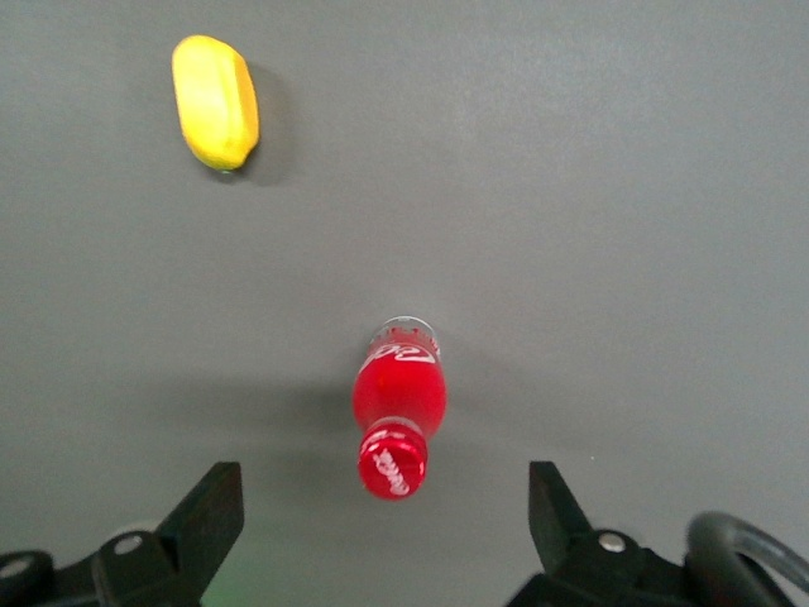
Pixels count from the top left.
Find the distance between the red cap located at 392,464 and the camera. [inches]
7.3 inches
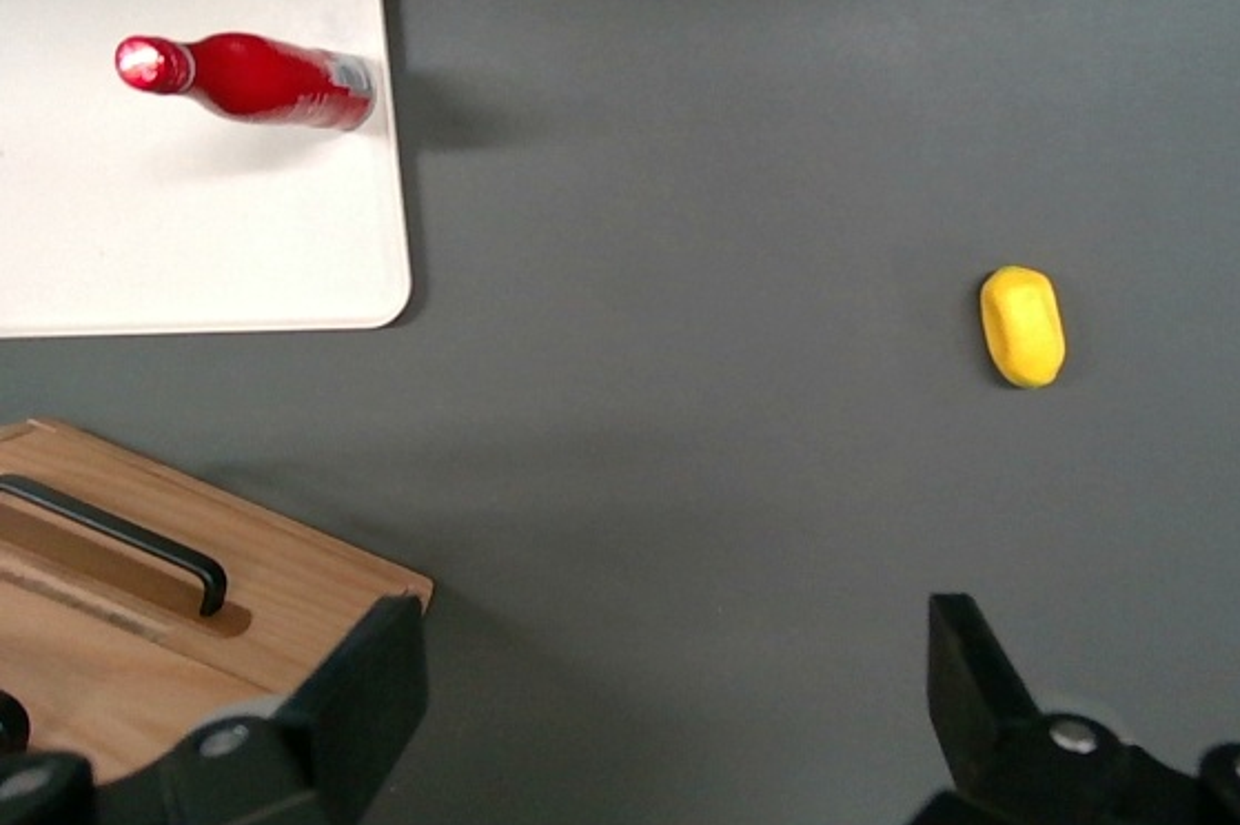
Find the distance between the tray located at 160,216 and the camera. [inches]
24.5 inches
